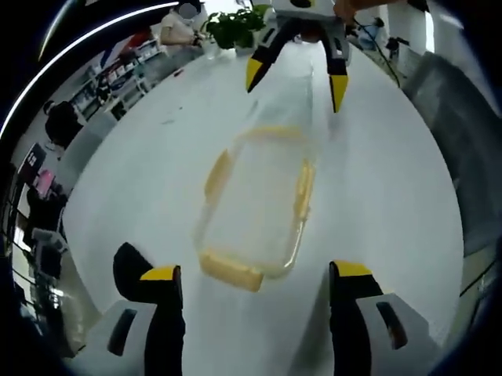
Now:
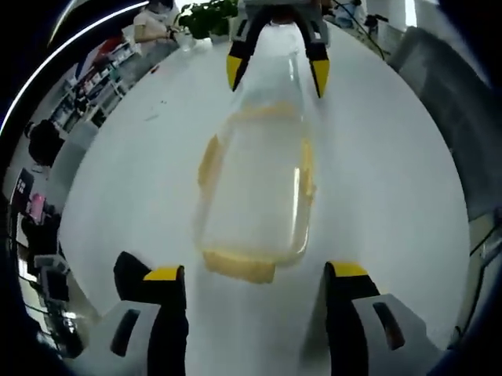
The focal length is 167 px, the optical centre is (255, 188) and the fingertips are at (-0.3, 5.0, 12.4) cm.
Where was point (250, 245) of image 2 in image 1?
[245, 254]
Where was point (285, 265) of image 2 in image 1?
[272, 276]
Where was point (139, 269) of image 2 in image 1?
[139, 263]
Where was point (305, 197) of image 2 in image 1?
[298, 218]
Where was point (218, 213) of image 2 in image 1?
[219, 222]
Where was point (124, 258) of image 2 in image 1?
[125, 249]
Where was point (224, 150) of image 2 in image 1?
[232, 164]
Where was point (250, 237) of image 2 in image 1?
[247, 247]
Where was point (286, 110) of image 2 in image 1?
[294, 133]
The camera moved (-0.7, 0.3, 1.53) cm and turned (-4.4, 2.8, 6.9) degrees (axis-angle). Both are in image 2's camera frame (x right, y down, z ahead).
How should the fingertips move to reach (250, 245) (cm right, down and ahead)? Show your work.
Same point in image 1: (245, 254)
Lens distortion: small
Corrected for the turn = (245, 254) rotated by (4.4, -2.8, -6.9) degrees = (244, 241)
Disparity in x = 244 - 250 = -6 px, too small to triangulate
Depth ≈ 14.4 cm
Right of the camera ≈ -0.4 cm
Down from the camera ≈ 5.1 cm
From the fingertips = (right, down, depth) - fingertips = (-0.4, 5.1, 14.4) - (-0.3, 5.0, 12.4) = (-0.1, 0.1, 2.0) cm
Between the fingers? no
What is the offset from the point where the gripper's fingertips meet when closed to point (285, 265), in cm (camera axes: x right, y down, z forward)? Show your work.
Same point in image 1: (272, 276)
Lens distortion: small
Corrected for the turn = (272, 276) rotated by (4.4, -2.8, -6.9) degrees = (273, 258)
Disparity in x = 273 - 285 = -12 px
Pixels from centre = 273 - 255 = 18 px
Depth = (focal length · move right - pixels from centre · move ahead) / disparity = (167 · (-0.7) - 18 · 1.53) / (-12) = (-116.9 - 27.54) / (-12) = -144.44 / (-12) = 12.0 cm
Right of the camera ≈ 2.3 cm
Down from the camera ≈ 6.0 cm
From the fingertips = (right, down, depth) - fingertips = (2.3, 6.0, 12.0) - (-0.3, 5.0, 12.4) = (2.6, 1.0, -0.4) cm
Between the fingers? maybe
